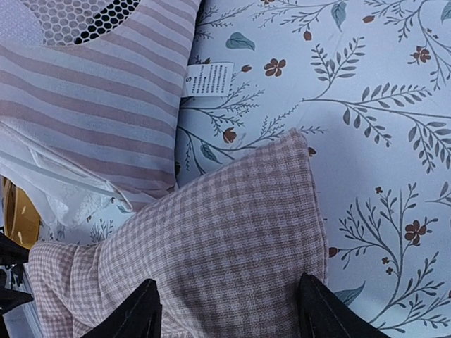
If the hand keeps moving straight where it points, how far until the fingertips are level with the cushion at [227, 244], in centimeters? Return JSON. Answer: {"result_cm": 1.1}
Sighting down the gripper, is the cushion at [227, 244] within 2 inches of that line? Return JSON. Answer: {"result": true}
